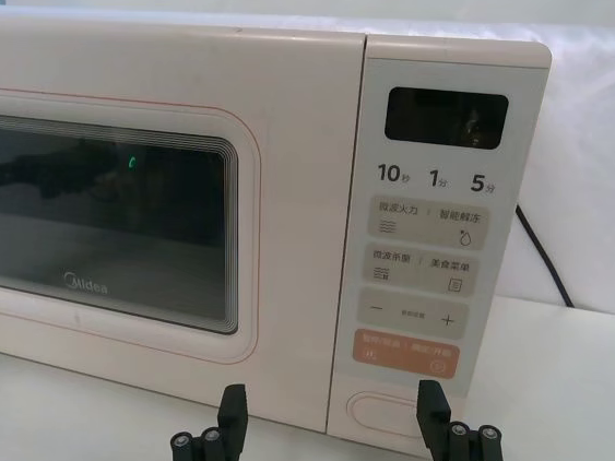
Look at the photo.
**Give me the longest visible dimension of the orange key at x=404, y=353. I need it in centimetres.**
5.7

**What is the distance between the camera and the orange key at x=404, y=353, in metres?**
0.237

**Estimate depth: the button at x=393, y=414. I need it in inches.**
10.0

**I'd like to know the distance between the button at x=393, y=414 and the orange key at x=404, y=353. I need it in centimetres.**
4.4

